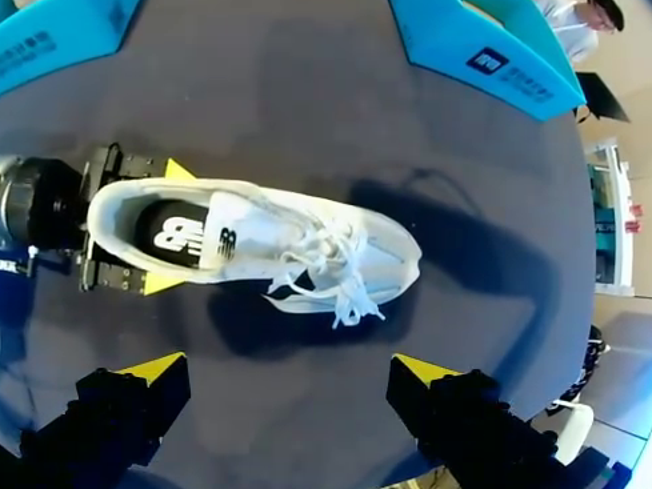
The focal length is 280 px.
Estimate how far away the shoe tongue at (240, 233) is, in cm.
18.9
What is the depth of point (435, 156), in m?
0.31
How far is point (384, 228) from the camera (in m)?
0.23
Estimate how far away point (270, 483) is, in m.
0.28
